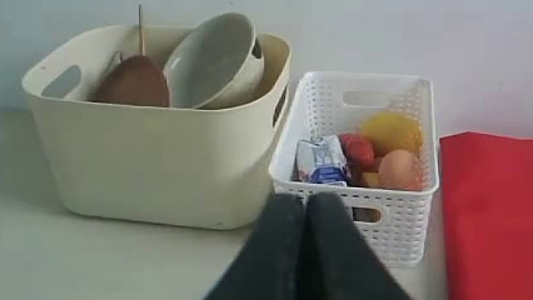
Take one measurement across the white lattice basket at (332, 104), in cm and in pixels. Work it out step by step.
Real size ≈ 15.3 cm
Edge pixels: (279, 142), (437, 179)
Size in pixels = √((437 - 279)² + (179 - 142)²) = 162 px
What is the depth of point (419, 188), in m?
0.556
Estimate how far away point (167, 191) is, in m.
0.582
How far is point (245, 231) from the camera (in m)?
0.602
